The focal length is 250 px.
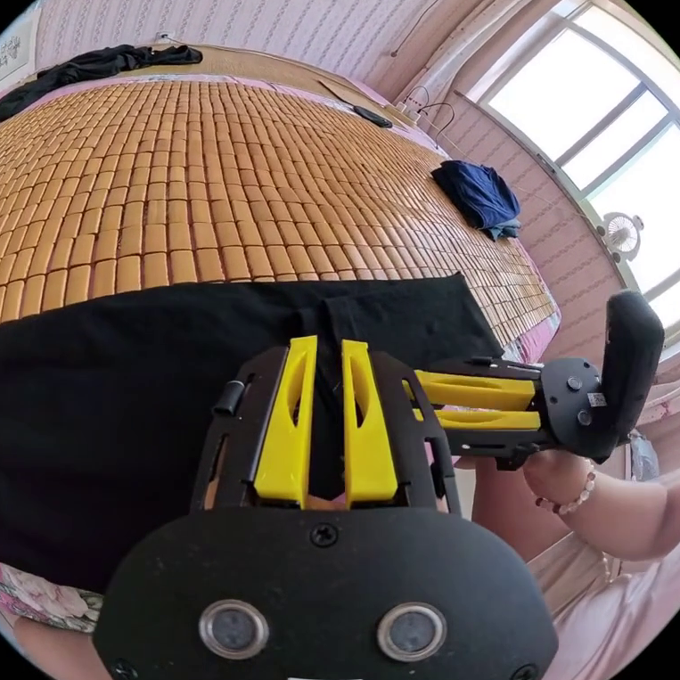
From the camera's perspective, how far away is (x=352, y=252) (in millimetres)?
339

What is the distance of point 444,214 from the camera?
1.971 feet

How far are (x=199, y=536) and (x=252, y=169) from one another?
1.445 ft

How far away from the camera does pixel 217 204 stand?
0.880 ft

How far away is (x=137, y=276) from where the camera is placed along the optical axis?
0.606 feet

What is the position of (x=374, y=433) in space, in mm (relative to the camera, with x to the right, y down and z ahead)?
(11, 30, 77)

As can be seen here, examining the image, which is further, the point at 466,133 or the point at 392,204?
the point at 466,133

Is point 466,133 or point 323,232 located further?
point 466,133

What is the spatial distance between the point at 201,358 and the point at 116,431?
8.9 centimetres

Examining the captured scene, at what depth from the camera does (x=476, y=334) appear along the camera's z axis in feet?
1.30

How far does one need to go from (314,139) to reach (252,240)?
0.40 meters

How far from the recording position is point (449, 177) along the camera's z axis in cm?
67.5

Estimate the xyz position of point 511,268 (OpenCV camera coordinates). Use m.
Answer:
(0.576, -0.237, 0.710)

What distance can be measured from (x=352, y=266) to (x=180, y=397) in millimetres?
257

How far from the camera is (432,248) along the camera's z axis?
0.46 meters

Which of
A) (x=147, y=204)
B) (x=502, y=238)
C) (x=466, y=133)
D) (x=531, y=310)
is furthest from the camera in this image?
(x=466, y=133)

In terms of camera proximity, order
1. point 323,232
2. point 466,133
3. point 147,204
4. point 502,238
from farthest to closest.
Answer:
point 466,133, point 502,238, point 323,232, point 147,204

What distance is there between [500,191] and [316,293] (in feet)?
3.17

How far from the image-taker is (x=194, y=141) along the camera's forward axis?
0.30 metres

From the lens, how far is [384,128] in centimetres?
79.2

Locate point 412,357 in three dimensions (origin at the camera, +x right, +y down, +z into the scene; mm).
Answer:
(89, 22, 302)

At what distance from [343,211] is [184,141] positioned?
0.30 metres

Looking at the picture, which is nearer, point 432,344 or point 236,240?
point 236,240
